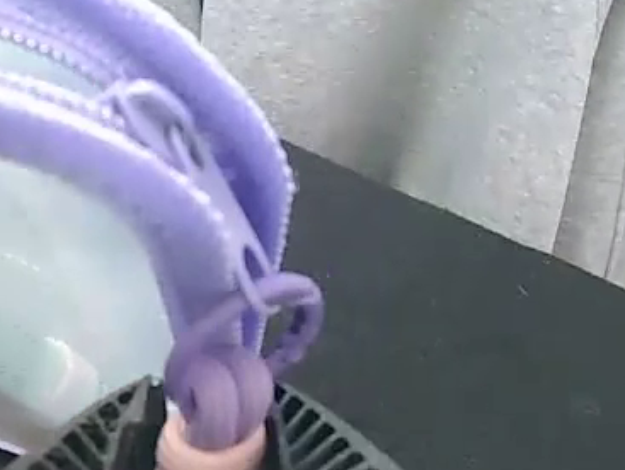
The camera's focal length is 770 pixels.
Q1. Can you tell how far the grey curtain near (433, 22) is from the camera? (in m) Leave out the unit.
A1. 0.507

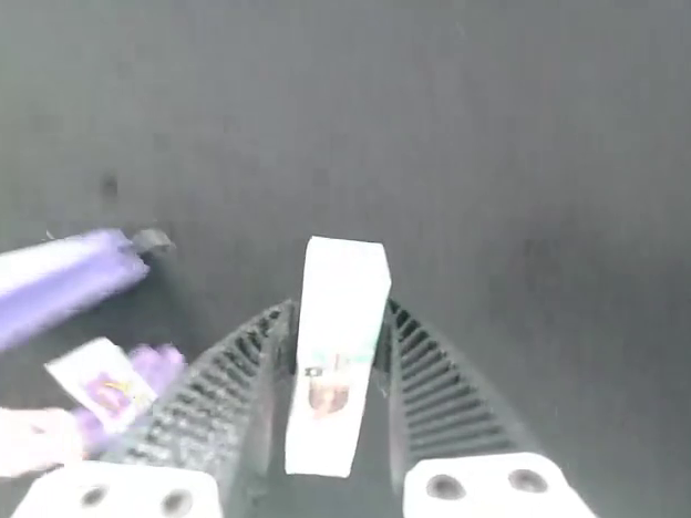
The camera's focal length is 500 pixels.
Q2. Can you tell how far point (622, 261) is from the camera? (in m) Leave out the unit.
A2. 0.231

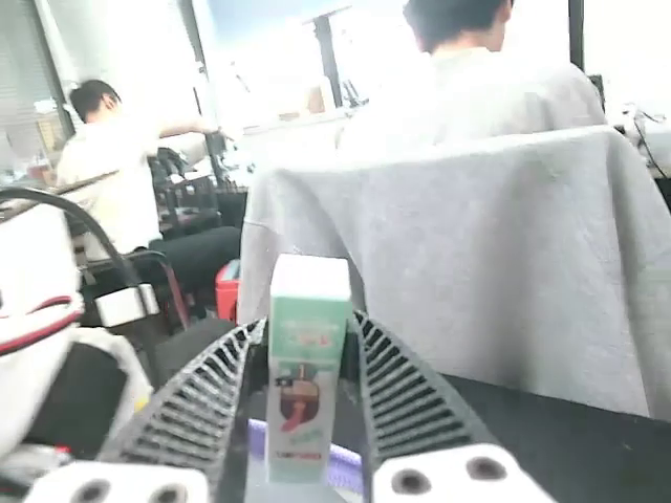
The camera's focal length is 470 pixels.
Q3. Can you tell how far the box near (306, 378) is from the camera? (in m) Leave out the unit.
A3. 0.120

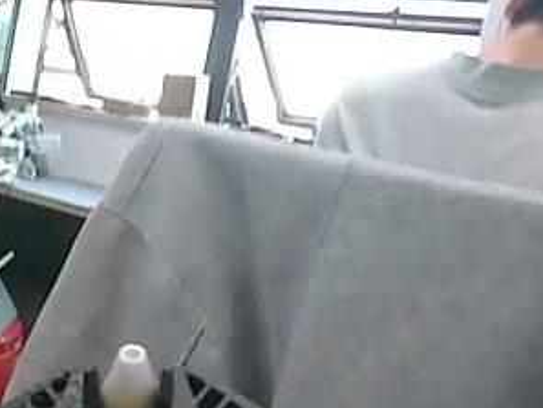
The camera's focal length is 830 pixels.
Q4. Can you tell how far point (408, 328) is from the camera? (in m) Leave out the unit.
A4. 0.489

